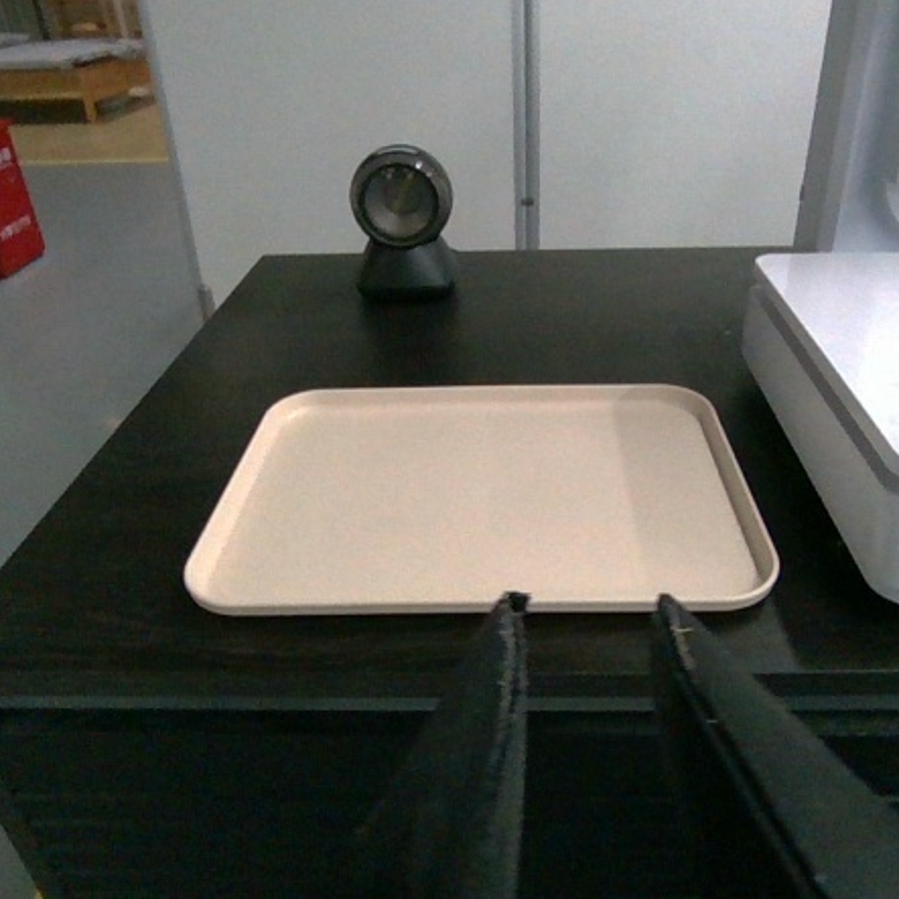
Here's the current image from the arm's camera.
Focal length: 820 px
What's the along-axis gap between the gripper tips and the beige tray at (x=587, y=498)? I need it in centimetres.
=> 31.3
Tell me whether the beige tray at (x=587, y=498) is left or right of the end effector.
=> right
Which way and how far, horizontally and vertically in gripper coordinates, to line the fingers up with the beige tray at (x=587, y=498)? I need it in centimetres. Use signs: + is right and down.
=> (4.0, 20.8)
